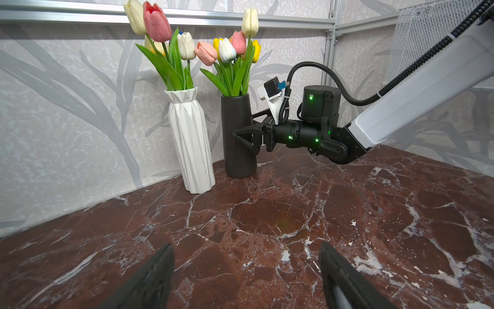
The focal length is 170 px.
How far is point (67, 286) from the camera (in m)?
0.28
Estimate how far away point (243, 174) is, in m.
0.50
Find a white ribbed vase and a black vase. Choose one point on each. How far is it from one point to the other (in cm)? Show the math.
White ribbed vase: pixel (186, 113), depth ≈ 36.9 cm
Black vase: pixel (240, 162), depth ≈ 48.6 cm
Gap in the image plane ≈ 15.4 cm
Depth gap = 48.6 - 36.9 = 11.7 cm
Straight-line distance = √(gap in the image plane² + depth gap²) = √(15.4² + 11.7²) = 19.3 cm
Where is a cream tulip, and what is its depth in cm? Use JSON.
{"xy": [134, 11], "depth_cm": 27.6}
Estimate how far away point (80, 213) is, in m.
0.42
